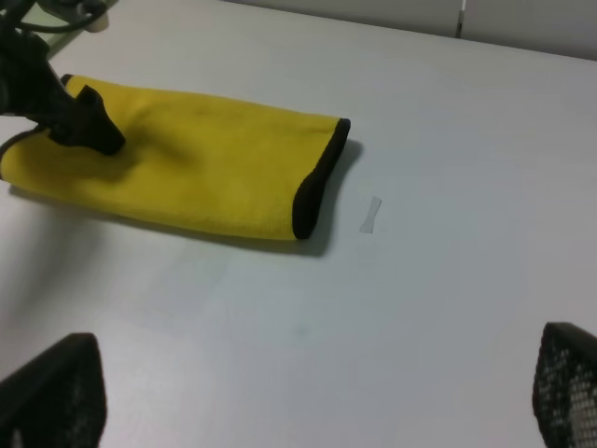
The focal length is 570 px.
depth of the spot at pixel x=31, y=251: 493 millimetres.
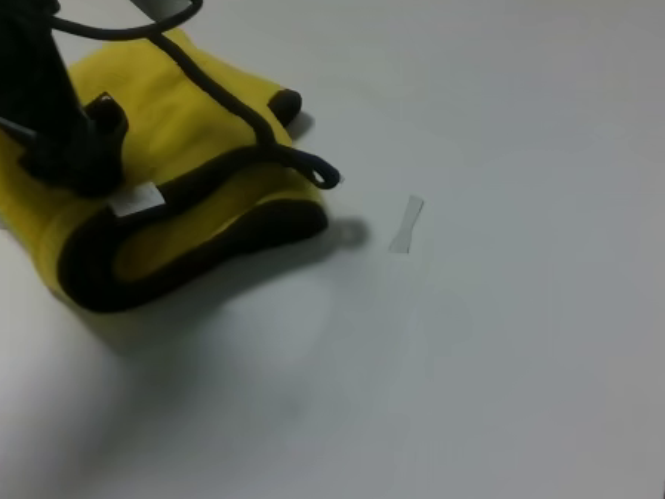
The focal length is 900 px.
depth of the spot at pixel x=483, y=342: 456 millimetres.
